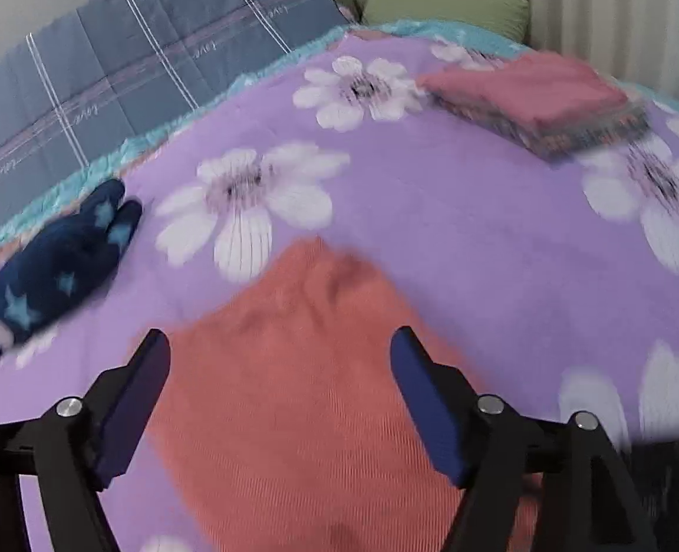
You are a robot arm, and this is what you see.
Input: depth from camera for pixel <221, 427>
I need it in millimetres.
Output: 208 millimetres
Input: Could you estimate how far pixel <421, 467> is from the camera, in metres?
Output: 0.191 metres
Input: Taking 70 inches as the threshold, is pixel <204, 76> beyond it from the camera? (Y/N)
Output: N
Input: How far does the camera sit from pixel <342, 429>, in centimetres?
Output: 20.7 centimetres
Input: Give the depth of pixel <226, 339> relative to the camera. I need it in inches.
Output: 9.8 inches
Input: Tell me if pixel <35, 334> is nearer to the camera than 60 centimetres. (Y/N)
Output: Y
